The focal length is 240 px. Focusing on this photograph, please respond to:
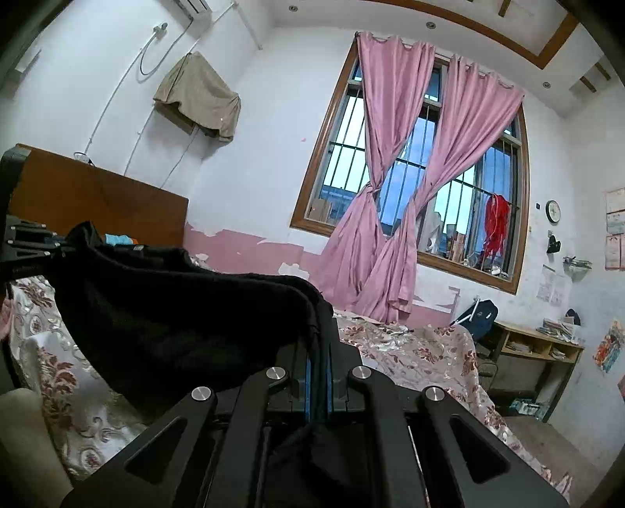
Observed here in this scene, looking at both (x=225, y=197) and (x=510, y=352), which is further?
(x=225, y=197)

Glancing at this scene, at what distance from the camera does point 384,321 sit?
1441 millimetres

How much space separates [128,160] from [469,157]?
2.313 m

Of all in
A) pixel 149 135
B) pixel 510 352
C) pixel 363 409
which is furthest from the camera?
pixel 149 135

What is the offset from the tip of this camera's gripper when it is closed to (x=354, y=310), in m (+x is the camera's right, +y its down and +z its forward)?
(0.257, 0.255, 1.362)

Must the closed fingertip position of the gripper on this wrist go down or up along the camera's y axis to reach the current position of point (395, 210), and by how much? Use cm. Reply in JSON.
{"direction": "up", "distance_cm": 41.2}

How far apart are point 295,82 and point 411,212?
1.491 m

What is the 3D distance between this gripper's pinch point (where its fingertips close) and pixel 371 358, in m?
0.709

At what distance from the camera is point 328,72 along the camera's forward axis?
1609 millimetres

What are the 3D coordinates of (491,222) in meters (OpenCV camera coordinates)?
(1.311, -0.311, 1.402)

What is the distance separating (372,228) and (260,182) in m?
0.876

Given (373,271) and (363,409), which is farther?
(373,271)

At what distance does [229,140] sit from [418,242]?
1.661 m

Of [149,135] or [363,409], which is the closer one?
[363,409]

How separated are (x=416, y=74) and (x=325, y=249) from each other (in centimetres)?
162.6

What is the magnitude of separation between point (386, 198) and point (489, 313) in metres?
1.026

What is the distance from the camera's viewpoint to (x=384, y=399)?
6.2cm

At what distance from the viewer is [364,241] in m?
1.492

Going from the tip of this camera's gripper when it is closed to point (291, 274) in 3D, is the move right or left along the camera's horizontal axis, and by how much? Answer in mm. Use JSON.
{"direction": "left", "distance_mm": 151}

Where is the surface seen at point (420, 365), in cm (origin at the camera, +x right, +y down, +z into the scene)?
(49.5, 46.4, 96.1)

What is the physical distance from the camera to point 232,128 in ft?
5.557

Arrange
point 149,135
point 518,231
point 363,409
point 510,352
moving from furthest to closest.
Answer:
point 518,231
point 149,135
point 510,352
point 363,409

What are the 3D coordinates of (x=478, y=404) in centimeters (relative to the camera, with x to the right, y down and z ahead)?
(60.3, 51.1, 61.3)

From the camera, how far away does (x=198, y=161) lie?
5.677 feet

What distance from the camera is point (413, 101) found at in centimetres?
138.2

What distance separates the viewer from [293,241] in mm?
1639

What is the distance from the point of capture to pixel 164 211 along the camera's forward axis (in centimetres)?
145.5
